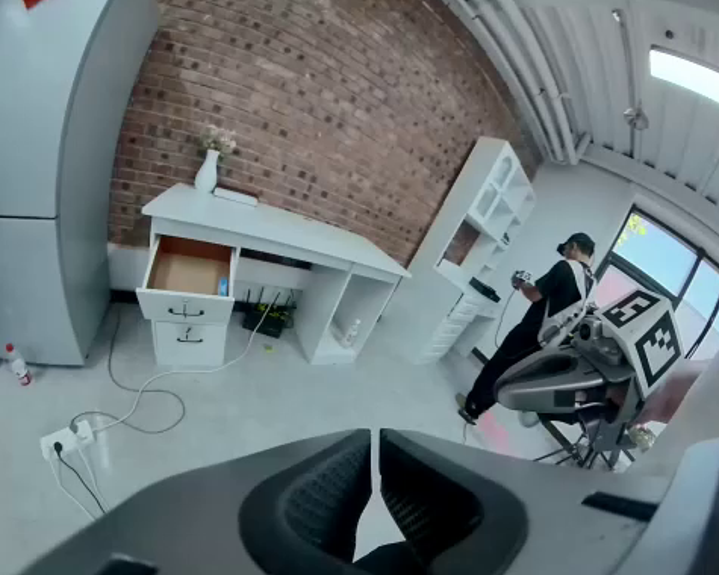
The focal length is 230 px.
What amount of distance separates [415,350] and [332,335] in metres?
0.808

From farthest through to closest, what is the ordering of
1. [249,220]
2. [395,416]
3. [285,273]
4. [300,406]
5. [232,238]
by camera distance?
1. [285,273]
2. [395,416]
3. [300,406]
4. [249,220]
5. [232,238]

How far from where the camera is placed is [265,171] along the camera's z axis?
1.313 metres

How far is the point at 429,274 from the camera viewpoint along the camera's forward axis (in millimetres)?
2018

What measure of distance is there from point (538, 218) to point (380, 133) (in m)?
2.269

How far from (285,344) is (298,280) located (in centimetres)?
46.7

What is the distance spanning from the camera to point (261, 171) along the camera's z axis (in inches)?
51.22

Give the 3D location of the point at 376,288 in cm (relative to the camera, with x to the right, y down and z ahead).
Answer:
(10.9, 0.3, 151.0)

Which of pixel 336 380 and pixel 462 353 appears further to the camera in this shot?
pixel 462 353

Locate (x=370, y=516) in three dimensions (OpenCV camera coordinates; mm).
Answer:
(29, 1010, 719)

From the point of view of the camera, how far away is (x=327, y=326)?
1350 millimetres

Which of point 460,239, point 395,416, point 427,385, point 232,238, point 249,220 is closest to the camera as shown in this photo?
point 232,238

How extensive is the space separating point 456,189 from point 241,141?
5.655 ft

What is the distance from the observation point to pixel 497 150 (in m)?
1.669

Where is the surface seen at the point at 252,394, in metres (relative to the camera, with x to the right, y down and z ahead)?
(-0.585, 0.554, 1.088)

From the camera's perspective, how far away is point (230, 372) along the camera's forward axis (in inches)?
45.04

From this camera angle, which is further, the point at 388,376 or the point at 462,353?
the point at 462,353

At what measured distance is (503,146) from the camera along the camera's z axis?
1.627 m

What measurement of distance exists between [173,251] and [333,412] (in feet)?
3.802

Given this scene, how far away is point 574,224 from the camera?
2069 mm

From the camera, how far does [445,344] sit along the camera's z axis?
2103 millimetres

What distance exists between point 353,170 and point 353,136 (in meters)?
0.226

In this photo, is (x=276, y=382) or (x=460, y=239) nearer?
(x=276, y=382)
